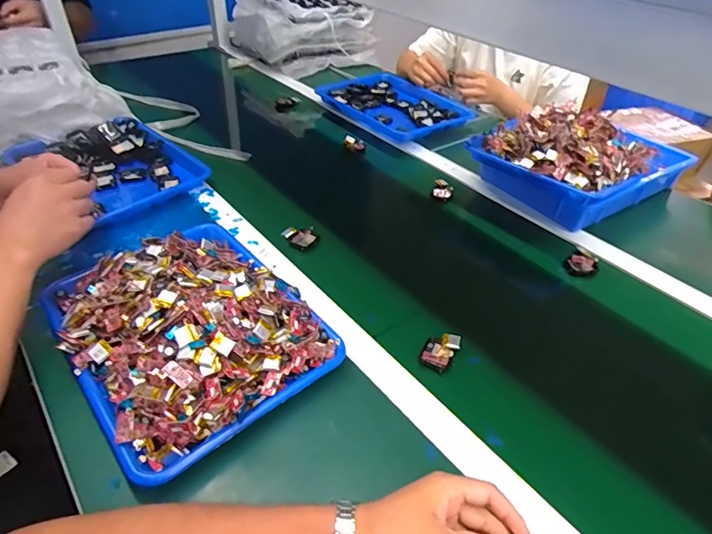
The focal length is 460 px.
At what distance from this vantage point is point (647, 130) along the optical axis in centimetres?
212.5

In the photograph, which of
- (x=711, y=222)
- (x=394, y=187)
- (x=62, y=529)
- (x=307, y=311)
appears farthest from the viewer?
(x=394, y=187)

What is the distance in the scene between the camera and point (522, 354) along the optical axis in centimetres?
84.4

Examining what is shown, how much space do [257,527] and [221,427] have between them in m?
0.120

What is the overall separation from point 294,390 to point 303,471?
0.260ft

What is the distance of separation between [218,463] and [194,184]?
0.503 metres

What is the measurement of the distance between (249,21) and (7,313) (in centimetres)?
111.5

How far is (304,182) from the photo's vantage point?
4.777 feet

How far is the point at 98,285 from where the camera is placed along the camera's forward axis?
1.810ft

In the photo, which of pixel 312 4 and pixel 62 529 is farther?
pixel 312 4

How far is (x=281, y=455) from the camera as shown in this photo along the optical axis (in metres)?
0.460

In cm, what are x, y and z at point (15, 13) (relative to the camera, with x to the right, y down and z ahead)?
(-85.8, -63.9, 115.5)

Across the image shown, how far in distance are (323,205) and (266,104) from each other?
1.177ft

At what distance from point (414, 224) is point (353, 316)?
1.021 meters

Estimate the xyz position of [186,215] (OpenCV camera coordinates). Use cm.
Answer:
(-27.8, -8.4, 75.3)

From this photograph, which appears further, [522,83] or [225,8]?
[225,8]

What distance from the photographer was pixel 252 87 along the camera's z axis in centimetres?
139.3

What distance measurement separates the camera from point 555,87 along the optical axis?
41.19 inches

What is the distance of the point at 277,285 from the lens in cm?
56.9

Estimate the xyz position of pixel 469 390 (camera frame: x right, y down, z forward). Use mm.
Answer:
(137, 148, 551)

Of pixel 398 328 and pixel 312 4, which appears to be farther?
pixel 312 4

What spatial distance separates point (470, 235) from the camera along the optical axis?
35.18 inches

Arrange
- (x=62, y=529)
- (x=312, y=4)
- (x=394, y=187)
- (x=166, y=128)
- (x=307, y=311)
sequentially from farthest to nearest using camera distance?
(x=394, y=187)
(x=312, y=4)
(x=166, y=128)
(x=307, y=311)
(x=62, y=529)
